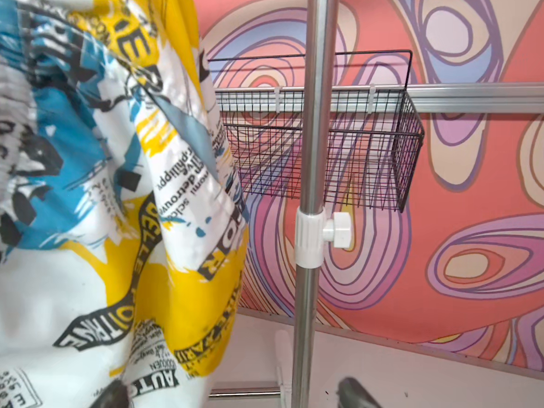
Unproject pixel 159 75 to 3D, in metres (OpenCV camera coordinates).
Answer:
(-0.048, -0.050, 0.128)

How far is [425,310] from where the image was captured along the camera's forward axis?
646 mm

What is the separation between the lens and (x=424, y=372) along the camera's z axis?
61.3 centimetres

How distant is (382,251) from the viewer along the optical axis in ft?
2.03

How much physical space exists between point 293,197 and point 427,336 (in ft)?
1.26

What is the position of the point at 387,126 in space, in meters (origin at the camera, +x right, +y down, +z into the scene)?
(0.167, -0.107, 0.498)

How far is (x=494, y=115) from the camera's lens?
1.591ft

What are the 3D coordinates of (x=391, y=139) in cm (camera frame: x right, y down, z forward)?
(18.0, -9.2, 52.0)

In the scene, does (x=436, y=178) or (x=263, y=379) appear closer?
(x=436, y=178)

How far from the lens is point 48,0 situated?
0.10 meters

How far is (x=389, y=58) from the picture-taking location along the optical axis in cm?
48.5

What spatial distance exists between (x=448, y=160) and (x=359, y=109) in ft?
0.54

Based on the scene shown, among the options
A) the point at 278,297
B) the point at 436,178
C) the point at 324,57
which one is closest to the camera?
the point at 324,57

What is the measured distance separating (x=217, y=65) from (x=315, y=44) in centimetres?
35.8

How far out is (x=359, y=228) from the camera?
24.06 inches

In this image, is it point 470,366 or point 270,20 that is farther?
point 470,366

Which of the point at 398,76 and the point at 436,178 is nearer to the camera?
the point at 398,76

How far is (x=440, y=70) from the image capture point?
0.48 meters

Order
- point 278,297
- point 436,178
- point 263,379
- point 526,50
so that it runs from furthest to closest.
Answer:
1. point 278,297
2. point 263,379
3. point 436,178
4. point 526,50

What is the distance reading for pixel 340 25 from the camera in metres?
0.48

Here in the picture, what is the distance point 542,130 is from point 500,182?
7.7 cm

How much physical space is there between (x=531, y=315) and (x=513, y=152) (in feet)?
0.95

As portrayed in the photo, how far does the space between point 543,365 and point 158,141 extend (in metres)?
0.80
